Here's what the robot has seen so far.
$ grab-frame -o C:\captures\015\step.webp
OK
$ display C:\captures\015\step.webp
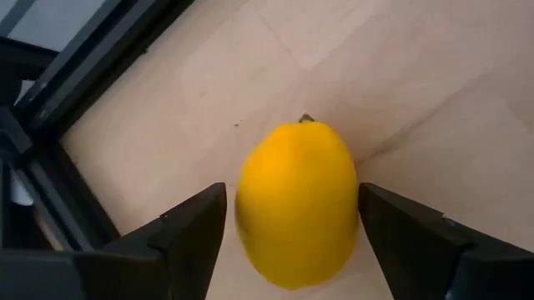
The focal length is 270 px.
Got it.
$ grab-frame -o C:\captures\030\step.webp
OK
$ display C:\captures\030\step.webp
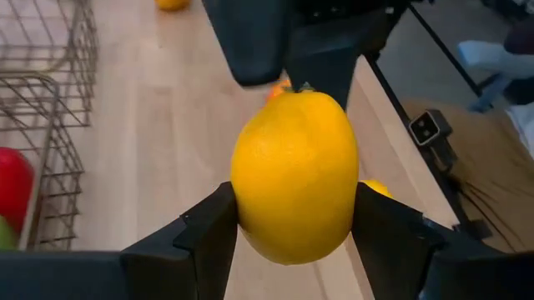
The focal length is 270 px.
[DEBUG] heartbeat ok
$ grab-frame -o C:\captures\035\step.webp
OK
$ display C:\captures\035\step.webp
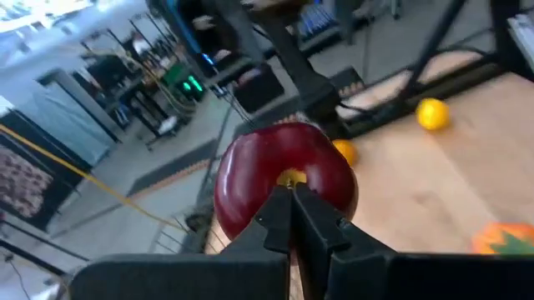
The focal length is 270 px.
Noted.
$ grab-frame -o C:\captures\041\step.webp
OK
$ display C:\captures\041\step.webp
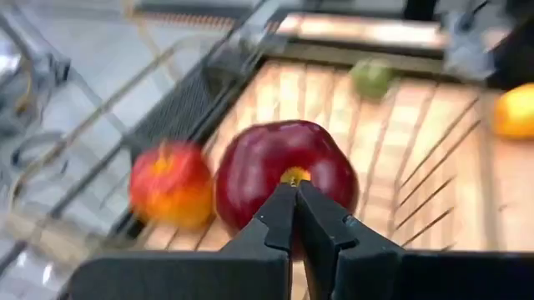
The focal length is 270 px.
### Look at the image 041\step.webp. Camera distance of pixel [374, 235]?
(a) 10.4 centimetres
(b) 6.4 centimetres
(b) 6.4 centimetres

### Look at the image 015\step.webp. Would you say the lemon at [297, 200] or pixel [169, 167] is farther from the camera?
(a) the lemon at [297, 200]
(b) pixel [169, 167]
(b) pixel [169, 167]

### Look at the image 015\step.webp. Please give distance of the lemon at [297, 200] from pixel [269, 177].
1.2 centimetres

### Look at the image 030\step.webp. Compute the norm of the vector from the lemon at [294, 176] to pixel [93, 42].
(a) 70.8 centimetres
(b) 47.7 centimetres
(b) 47.7 centimetres

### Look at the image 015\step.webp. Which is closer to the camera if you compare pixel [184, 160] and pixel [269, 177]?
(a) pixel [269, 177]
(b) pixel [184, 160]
(a) pixel [269, 177]

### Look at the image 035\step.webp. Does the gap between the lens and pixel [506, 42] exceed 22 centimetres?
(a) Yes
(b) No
(a) Yes

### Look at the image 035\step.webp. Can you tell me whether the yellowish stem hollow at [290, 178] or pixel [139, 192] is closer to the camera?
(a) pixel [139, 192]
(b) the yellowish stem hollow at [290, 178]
(b) the yellowish stem hollow at [290, 178]

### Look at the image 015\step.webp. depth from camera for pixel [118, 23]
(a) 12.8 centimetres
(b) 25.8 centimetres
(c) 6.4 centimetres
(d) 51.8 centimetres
(a) 12.8 centimetres

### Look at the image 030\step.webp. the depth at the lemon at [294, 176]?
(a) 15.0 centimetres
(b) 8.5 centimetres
(b) 8.5 centimetres

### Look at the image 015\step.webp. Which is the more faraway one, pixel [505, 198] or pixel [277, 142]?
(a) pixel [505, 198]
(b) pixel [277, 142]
(a) pixel [505, 198]

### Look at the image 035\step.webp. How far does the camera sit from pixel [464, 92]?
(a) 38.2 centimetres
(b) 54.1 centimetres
(b) 54.1 centimetres

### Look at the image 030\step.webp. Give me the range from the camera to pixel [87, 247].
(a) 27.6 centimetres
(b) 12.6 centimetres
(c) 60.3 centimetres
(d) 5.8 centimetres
(a) 27.6 centimetres

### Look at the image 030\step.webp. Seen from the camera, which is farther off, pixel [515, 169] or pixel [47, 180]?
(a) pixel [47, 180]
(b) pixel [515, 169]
(b) pixel [515, 169]

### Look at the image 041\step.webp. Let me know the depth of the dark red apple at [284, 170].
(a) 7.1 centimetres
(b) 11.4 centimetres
(b) 11.4 centimetres

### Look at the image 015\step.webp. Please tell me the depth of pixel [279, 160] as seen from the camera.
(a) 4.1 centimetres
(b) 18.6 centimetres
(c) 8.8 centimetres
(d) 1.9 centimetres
(c) 8.8 centimetres

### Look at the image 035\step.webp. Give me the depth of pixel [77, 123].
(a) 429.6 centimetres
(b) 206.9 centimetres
(a) 429.6 centimetres

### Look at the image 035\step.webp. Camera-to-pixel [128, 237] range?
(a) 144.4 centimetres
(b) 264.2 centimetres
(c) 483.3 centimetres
(b) 264.2 centimetres

